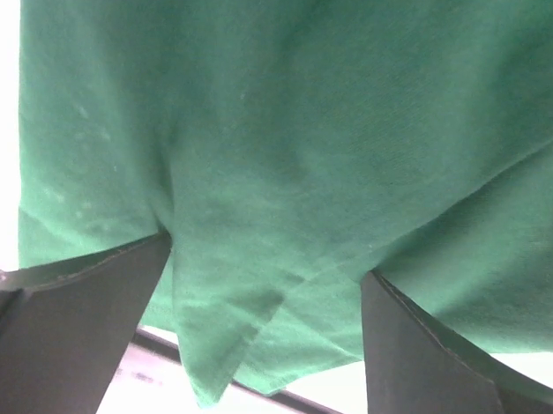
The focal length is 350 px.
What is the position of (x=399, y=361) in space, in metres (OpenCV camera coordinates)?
(0.036, 0.046, 0.100)

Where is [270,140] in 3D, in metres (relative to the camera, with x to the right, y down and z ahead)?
(-0.002, -0.019, 0.098)

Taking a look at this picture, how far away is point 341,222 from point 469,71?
0.053 metres

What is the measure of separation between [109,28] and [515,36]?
9.3cm

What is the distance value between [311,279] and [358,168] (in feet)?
0.176

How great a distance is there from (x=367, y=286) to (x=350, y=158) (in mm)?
54

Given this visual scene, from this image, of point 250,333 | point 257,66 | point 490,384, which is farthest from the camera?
point 250,333

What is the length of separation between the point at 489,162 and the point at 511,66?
2.4 centimetres

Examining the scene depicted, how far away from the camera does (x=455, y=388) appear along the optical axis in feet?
0.245

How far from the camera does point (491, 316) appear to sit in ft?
0.400

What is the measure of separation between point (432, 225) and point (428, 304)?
0.102ft

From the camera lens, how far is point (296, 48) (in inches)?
3.25

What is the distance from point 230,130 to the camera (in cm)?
9.8

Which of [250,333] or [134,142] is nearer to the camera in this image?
[134,142]

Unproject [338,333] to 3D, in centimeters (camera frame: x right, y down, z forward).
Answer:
(2.8, 5.7, 15.4)

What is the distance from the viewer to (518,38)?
7.4 centimetres

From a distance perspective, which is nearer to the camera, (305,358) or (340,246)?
(340,246)

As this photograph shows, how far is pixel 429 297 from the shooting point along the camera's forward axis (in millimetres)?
122

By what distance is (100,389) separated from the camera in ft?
0.318

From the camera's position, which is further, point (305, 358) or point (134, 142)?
point (305, 358)

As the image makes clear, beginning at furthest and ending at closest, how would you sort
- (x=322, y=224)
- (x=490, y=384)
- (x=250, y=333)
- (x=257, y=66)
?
(x=250, y=333) → (x=322, y=224) → (x=257, y=66) → (x=490, y=384)

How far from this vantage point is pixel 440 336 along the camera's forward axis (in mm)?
86

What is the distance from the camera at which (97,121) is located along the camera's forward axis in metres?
0.104
